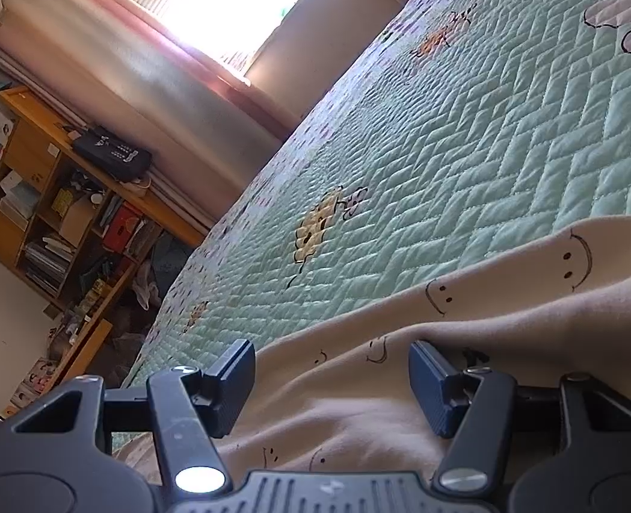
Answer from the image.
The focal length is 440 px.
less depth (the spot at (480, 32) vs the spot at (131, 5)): spot at (480, 32)
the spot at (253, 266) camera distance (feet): 2
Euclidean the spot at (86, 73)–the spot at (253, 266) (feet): 7
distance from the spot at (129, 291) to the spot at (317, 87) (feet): 5
